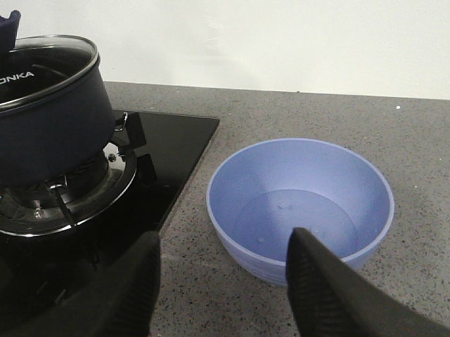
Where does the pot near <58, 121> sit, left or right, with respect to the gripper?
=> Left.
How long is a straight line from the fingertips to the light blue bowl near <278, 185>? No need to be exact.
=> 248 millimeters.
Would moving the gripper 400 millimeters in its pointing direction leave it still before the pot near <58, 121>? Return a boolean.
=> False
